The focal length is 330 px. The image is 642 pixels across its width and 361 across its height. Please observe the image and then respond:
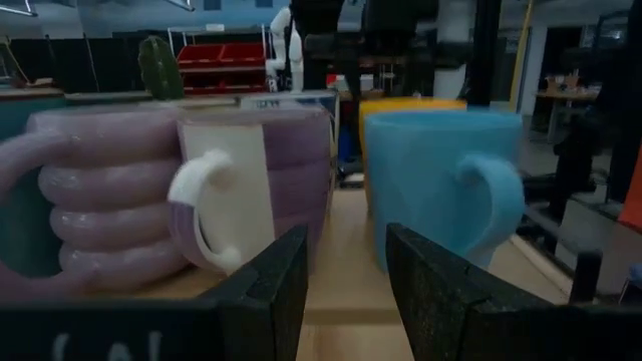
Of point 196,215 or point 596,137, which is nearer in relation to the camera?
point 196,215

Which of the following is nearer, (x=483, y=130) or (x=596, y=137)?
(x=483, y=130)

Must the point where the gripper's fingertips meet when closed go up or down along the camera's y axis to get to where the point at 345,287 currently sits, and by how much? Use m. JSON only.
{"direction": "down", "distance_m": 0.044}

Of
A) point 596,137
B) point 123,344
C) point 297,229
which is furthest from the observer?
point 596,137

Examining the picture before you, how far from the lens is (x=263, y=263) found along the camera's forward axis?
0.07 metres

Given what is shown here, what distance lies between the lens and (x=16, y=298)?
0.472 feet

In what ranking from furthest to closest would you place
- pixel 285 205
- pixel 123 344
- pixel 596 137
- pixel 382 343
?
pixel 596 137 → pixel 382 343 → pixel 285 205 → pixel 123 344

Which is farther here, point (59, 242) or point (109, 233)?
point (59, 242)

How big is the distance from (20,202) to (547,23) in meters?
5.32

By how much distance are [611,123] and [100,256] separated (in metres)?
0.94

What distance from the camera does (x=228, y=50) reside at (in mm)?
3033

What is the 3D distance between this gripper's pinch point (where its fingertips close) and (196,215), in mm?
71

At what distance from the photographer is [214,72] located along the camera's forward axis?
2.99 meters

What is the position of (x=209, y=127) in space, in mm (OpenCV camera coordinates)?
(-55, -27, 156)

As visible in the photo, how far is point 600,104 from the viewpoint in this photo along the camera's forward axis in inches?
28.64

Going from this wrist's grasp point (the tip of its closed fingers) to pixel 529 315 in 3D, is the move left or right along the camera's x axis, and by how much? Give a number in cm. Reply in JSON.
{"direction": "right", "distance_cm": 1.8}

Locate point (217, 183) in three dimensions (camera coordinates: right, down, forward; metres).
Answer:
(-0.051, 0.000, 0.157)

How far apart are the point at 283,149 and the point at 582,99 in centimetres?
510.4

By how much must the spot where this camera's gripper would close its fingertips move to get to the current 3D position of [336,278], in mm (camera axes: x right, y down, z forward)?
(-2, 41, 97)

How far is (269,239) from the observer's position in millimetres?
175

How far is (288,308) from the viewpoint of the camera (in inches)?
2.78

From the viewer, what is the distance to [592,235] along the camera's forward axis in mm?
2122

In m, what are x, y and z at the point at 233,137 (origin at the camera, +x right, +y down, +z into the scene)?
(-0.043, -0.022, 0.154)

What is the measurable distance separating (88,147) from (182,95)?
1.650 feet

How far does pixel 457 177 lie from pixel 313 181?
0.07m

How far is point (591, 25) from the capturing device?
3.92 m

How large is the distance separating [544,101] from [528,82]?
364 mm
